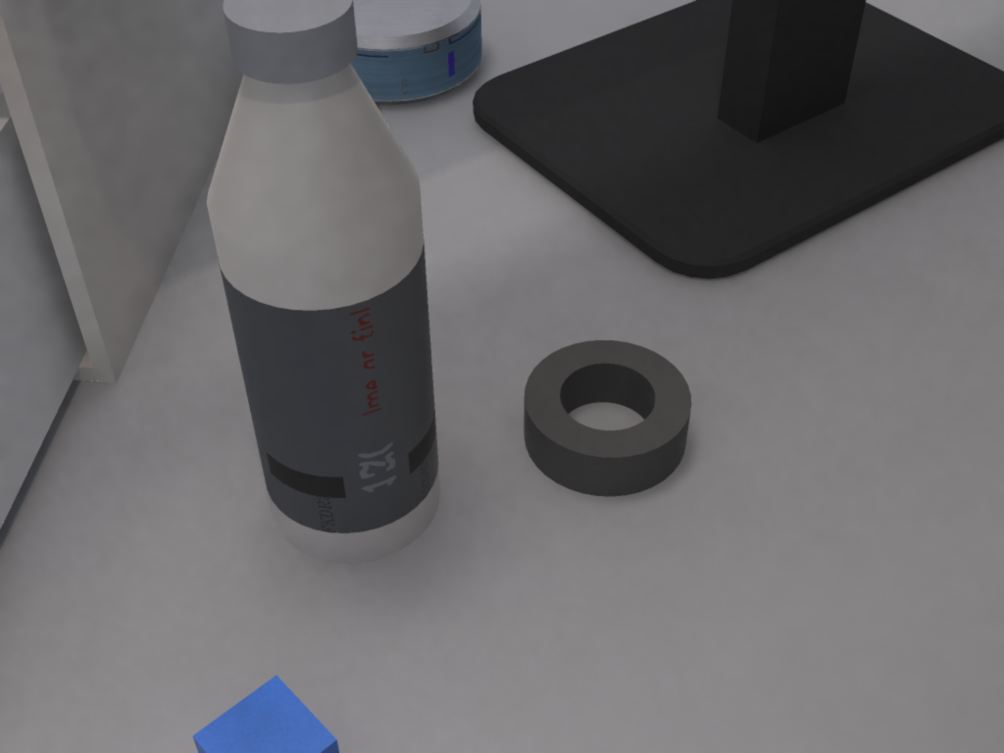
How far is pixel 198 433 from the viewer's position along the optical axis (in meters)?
0.431

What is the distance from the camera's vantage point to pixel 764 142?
54.1cm

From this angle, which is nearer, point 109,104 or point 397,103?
point 109,104

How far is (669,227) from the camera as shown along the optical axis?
498 mm

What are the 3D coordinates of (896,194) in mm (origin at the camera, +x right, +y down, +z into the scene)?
(168, -78, 529)

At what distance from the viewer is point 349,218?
305mm

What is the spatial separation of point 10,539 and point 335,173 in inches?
7.23

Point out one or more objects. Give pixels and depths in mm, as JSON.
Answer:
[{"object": "bottle", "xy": [326, 285], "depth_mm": 312}]

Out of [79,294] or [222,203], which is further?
[79,294]

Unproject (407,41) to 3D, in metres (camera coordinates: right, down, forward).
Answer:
(-0.043, -0.151, 0.561)

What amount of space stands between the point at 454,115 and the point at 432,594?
0.893 feet

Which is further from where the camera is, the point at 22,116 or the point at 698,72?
the point at 698,72

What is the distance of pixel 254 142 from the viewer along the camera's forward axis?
29.9 cm

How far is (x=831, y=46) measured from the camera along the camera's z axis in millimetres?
533

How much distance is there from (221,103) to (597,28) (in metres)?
0.200

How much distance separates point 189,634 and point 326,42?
0.606 feet

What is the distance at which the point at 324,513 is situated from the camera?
0.374 meters

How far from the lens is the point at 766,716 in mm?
350
